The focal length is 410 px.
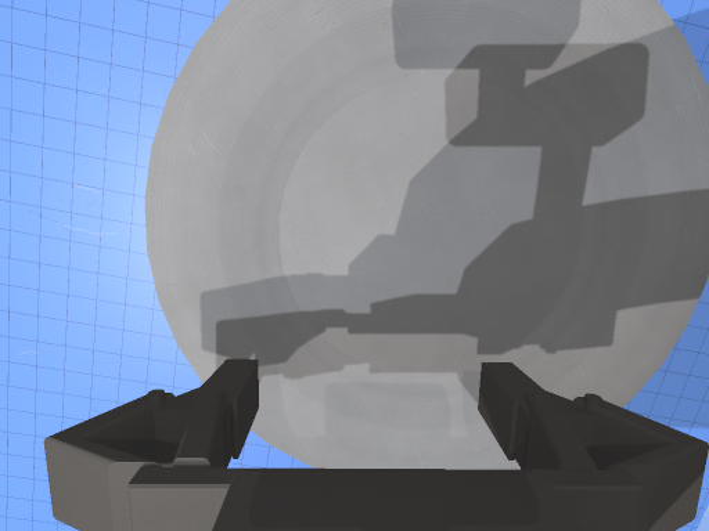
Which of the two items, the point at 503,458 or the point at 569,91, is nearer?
the point at 569,91

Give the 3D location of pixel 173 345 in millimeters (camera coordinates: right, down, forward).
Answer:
(-81, 36, 183)

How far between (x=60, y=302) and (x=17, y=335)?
0.084ft

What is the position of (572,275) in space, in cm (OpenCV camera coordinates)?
(9.6, 0.5, 17.8)

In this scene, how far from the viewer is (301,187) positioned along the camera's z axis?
165 mm

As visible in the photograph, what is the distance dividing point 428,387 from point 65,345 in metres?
0.164

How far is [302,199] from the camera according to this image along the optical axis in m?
0.166

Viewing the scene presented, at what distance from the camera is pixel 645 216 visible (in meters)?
0.166

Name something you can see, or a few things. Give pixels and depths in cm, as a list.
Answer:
- plate (428, 212): 17.0 cm

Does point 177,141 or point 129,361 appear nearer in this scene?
point 177,141

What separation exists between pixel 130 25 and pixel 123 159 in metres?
0.050

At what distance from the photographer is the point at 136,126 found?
0.529 ft

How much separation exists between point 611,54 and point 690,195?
0.064 m

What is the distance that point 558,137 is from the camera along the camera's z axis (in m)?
0.165

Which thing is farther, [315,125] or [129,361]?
[129,361]

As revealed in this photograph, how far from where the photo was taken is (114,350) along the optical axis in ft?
0.598

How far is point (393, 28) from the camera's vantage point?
0.148 m

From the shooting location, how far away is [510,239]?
0.570 feet
